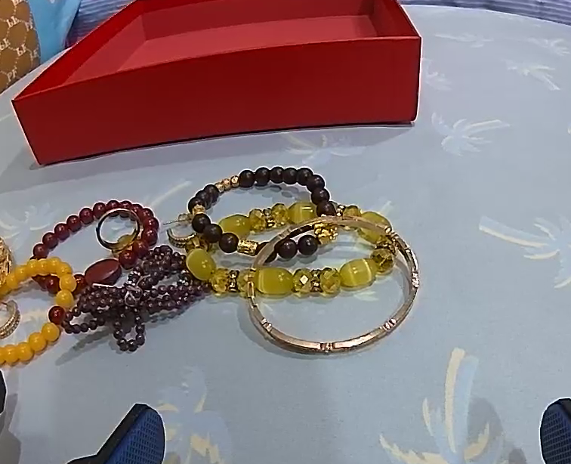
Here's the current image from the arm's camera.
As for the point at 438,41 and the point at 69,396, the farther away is the point at 438,41.
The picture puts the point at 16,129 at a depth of 341 mm.
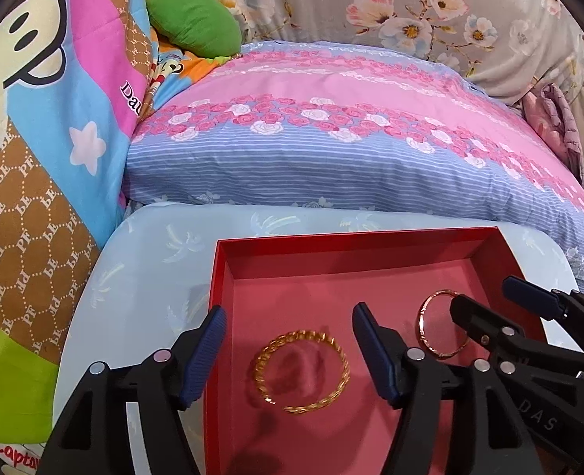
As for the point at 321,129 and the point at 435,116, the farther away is the point at 435,116.
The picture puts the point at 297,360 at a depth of 149 mm.
